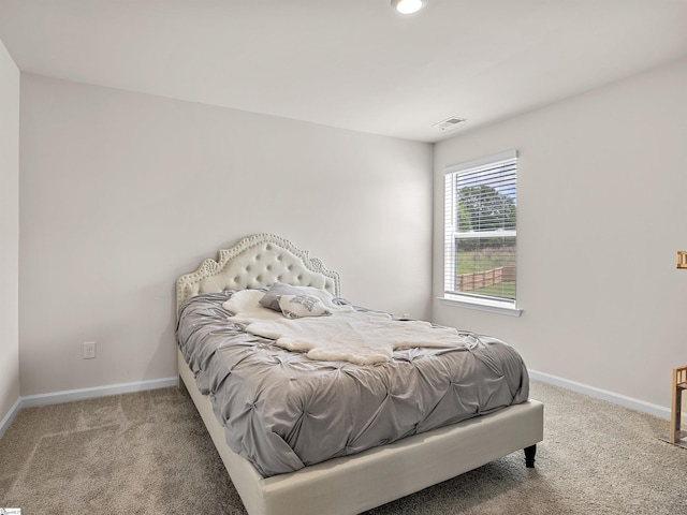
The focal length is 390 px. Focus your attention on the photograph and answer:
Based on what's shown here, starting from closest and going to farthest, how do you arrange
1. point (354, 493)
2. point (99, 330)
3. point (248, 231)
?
point (354, 493), point (99, 330), point (248, 231)

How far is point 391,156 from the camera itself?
4309 mm

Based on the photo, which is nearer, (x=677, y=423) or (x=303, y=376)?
(x=303, y=376)

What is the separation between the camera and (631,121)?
2781mm

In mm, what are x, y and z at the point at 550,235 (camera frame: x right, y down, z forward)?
(1755, -187, 3334)

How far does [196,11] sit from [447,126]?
2.54 metres

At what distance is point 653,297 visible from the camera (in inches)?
105

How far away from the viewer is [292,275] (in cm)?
365

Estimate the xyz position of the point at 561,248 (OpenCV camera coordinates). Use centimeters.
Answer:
(181, -8, 324)

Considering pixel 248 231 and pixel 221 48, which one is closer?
pixel 221 48

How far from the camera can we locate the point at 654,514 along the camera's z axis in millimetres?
1640

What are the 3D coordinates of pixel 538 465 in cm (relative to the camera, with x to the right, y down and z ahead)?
(101, 107, 203)

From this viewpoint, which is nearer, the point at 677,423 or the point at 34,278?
the point at 677,423

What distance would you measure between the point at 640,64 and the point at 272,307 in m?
3.03

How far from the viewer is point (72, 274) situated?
2.90 metres

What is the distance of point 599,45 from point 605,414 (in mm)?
2369

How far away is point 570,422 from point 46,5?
3858mm

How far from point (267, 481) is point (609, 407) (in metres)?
2.61

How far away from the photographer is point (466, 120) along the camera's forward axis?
3703 mm

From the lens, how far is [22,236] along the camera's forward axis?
2734mm

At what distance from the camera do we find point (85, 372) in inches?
116

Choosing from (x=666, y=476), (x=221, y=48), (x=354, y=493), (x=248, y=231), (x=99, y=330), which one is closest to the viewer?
(x=354, y=493)

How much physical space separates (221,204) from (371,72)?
1.66 meters
